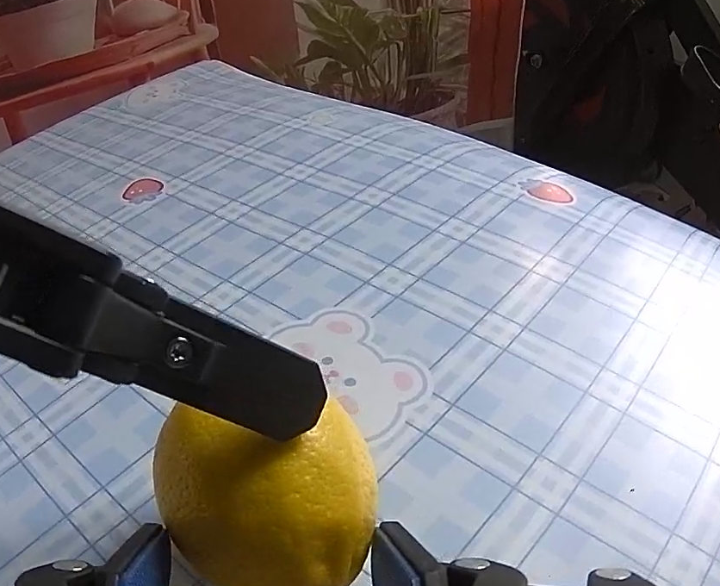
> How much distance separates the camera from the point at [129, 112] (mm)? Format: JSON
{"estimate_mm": 453}
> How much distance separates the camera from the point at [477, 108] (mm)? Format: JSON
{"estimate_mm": 1043}
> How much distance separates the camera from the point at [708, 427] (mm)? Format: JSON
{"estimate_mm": 201}
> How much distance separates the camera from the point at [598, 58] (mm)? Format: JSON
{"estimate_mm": 930}
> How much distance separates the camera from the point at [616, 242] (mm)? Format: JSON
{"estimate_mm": 290}
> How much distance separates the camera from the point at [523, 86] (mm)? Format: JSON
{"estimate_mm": 1091}
